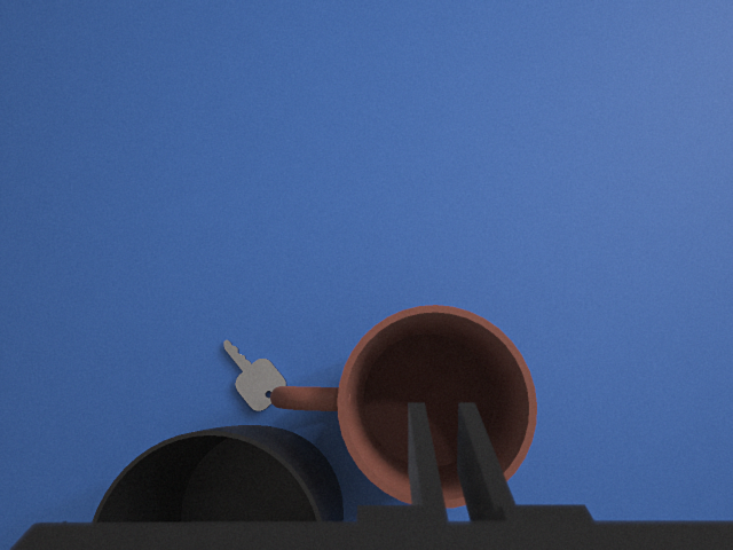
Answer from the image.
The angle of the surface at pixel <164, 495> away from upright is 4°.
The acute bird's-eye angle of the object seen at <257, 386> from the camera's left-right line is 49°.
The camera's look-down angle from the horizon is 78°.
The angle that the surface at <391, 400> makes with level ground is 0°.
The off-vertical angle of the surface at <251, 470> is 90°.
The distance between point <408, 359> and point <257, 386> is 8.7 centimetres.
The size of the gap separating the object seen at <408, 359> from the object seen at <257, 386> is 2.6 centimetres.
